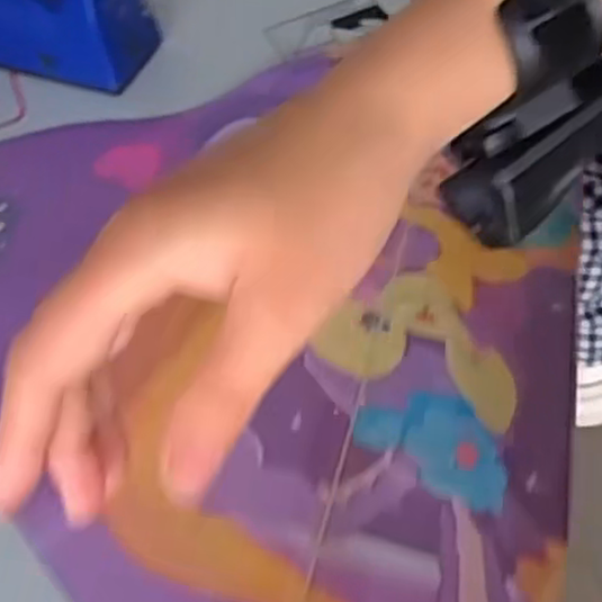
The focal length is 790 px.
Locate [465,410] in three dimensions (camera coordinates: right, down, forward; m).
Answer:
(0.073, 0.048, 0.361)

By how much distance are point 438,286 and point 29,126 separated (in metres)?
0.338

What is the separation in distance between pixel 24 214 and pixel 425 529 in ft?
1.128

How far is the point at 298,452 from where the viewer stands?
0.321 metres

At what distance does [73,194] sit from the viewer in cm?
52.2

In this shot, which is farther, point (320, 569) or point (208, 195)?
point (320, 569)

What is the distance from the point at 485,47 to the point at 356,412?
0.169 m

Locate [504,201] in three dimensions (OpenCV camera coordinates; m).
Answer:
(0.066, -0.032, 0.257)

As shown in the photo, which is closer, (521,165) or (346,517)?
(521,165)

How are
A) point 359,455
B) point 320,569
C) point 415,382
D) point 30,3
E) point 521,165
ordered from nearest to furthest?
point 521,165 → point 320,569 → point 359,455 → point 415,382 → point 30,3

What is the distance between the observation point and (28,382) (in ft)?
0.686

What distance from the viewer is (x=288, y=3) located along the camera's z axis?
63.1 centimetres

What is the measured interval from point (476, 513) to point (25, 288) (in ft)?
0.962

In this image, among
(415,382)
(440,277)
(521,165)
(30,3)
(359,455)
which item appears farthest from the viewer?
(30,3)

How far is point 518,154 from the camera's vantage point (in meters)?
0.256

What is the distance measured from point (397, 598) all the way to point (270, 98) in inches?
14.71

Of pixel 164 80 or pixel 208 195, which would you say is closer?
pixel 208 195

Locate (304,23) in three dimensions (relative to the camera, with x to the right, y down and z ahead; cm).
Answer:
(0.3, -22.2, 61.6)

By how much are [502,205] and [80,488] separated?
0.158 m

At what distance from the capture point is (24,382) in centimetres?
20.9

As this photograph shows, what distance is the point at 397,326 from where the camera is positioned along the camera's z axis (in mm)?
381

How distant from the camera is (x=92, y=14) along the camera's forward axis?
0.530m

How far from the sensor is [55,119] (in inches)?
22.39
